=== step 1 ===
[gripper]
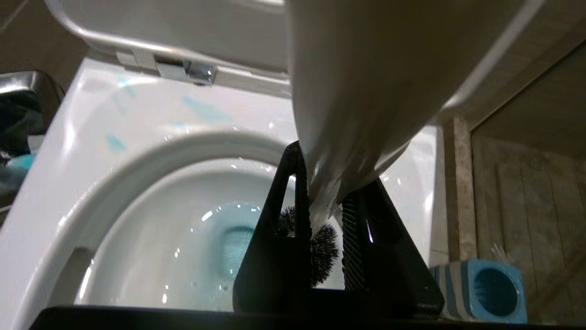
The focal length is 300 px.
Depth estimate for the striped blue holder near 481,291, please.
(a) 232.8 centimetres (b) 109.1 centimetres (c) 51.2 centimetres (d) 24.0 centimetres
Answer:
(c) 51.2 centimetres
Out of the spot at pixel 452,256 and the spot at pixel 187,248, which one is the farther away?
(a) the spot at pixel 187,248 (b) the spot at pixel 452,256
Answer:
(b) the spot at pixel 452,256
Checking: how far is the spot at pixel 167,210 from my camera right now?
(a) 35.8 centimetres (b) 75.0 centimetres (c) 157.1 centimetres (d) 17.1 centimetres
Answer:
(a) 35.8 centimetres
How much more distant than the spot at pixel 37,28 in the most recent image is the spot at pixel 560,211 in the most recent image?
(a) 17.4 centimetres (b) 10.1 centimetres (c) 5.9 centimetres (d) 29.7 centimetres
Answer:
(a) 17.4 centimetres
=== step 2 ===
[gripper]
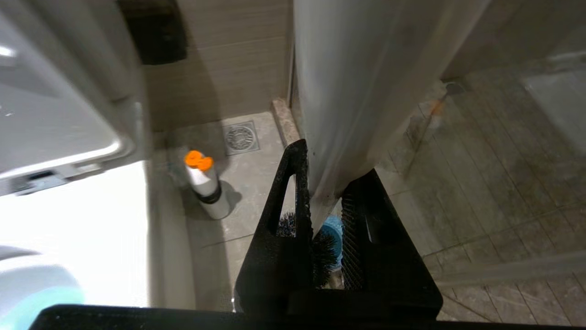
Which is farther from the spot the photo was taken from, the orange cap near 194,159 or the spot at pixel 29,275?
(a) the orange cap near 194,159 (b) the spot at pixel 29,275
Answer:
(a) the orange cap near 194,159
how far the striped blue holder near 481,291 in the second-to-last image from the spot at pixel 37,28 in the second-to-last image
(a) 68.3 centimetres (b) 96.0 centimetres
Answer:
(b) 96.0 centimetres
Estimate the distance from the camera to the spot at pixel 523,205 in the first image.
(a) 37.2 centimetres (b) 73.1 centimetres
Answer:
(b) 73.1 centimetres
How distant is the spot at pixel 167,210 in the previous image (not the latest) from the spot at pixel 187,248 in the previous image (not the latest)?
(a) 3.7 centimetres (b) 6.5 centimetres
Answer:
(b) 6.5 centimetres
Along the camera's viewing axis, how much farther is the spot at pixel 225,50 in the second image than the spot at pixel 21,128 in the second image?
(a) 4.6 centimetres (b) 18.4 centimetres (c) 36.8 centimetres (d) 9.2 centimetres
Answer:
(c) 36.8 centimetres
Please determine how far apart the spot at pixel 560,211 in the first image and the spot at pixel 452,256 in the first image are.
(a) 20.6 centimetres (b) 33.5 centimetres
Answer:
(b) 33.5 centimetres
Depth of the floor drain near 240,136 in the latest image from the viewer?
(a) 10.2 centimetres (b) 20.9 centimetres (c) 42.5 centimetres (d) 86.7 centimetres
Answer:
(d) 86.7 centimetres
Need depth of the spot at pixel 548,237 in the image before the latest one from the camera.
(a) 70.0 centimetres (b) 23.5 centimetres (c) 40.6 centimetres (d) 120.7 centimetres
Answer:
(a) 70.0 centimetres
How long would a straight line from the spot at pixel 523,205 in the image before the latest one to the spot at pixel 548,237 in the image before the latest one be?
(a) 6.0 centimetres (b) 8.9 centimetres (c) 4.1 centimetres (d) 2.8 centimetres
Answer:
(b) 8.9 centimetres
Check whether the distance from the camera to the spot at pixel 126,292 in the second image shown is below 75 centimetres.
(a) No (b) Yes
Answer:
(b) Yes
